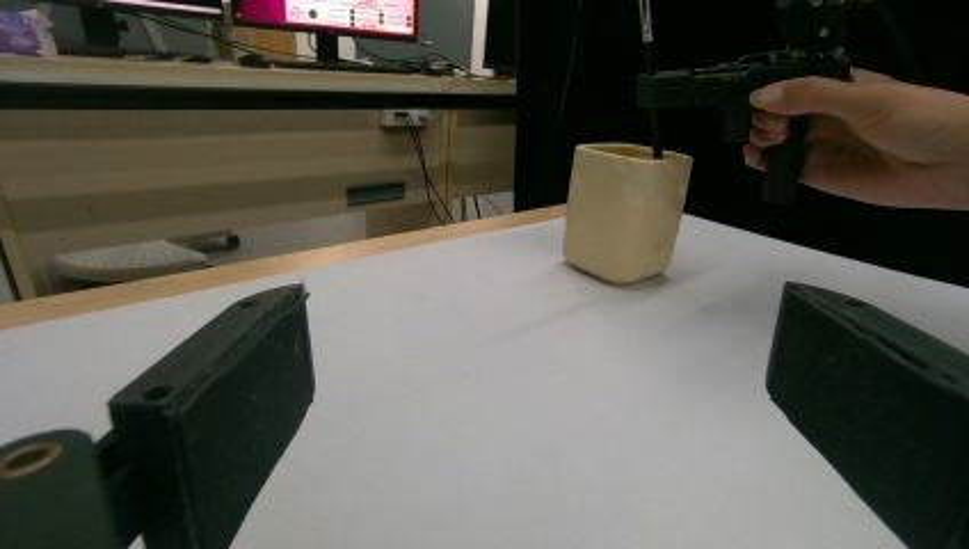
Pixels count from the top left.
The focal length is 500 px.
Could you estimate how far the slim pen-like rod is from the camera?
Approx. 39.6 centimetres
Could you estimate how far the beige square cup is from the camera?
Approx. 39.4 centimetres
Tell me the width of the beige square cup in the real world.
Approx. 9.9 centimetres
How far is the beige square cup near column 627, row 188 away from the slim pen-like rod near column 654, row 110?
Approx. 6.7 centimetres
